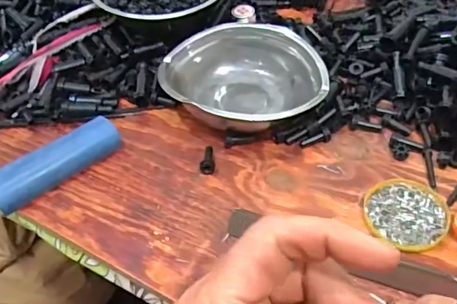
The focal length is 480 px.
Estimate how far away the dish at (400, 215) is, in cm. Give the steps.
Edges: (362, 215), (451, 215)
Actual span ≈ 9.4 cm
Span in the image = 451 − 362 = 89 px
Depth = focal length × actual span / span in the image = 480 × 9.4 / 89 = 50.7 cm
